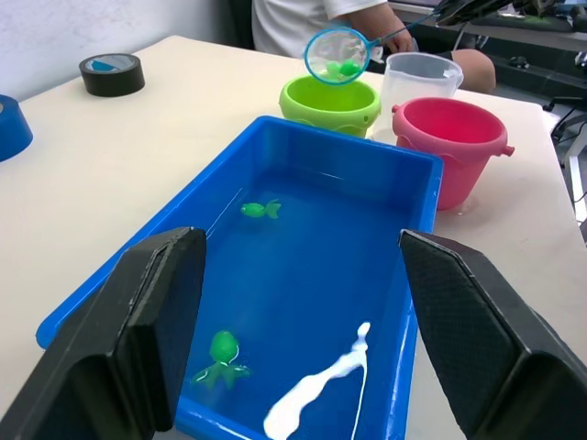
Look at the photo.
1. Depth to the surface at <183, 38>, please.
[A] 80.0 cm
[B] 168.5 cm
A
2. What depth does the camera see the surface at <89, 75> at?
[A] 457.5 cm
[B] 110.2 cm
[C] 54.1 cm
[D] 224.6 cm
C
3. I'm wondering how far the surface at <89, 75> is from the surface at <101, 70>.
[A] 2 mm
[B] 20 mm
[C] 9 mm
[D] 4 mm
B
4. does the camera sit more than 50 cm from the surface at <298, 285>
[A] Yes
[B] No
B
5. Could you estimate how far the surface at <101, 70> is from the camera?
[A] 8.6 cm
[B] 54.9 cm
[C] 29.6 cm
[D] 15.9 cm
B
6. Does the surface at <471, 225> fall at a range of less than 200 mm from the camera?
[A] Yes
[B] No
B
